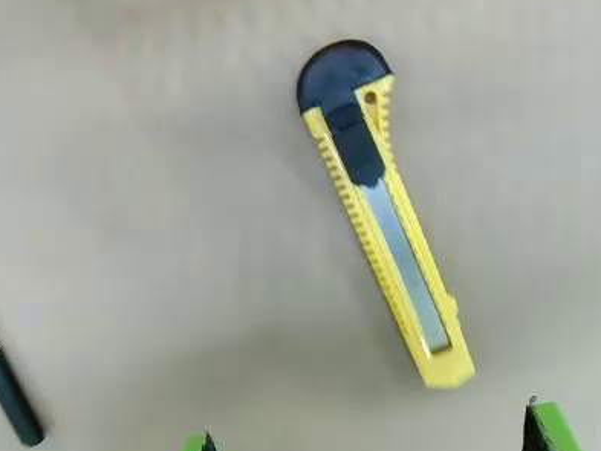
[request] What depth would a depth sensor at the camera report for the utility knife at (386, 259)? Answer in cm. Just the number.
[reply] 21
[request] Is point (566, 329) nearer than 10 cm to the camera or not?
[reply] no
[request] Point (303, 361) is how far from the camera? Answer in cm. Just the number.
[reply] 23
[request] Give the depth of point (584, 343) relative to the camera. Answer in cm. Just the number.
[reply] 22
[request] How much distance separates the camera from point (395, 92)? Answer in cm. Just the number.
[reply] 21
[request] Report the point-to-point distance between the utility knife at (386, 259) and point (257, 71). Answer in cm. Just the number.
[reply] 9
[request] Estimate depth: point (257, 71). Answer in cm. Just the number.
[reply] 21
